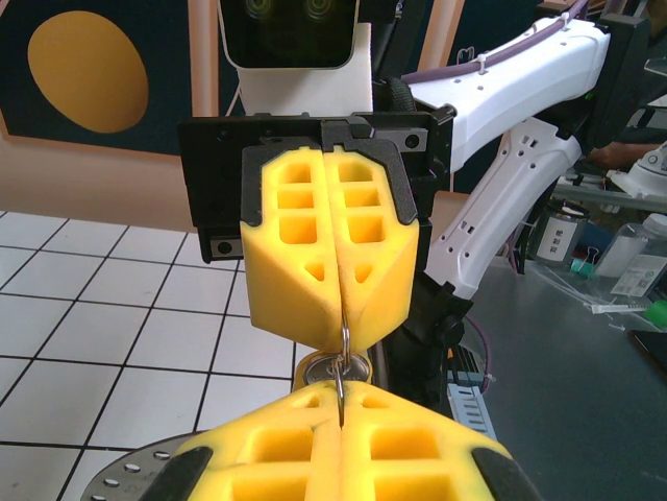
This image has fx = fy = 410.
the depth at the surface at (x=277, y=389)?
~48.8 cm
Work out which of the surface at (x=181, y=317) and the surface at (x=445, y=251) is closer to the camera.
The surface at (x=445, y=251)
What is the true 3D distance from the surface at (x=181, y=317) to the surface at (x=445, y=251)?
~35.7 cm
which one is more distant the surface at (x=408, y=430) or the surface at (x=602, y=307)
The surface at (x=602, y=307)
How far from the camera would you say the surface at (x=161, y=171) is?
~72.9 cm
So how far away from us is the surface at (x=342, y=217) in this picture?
~11.5 cm
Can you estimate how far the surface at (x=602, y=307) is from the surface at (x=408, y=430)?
~78.8 cm
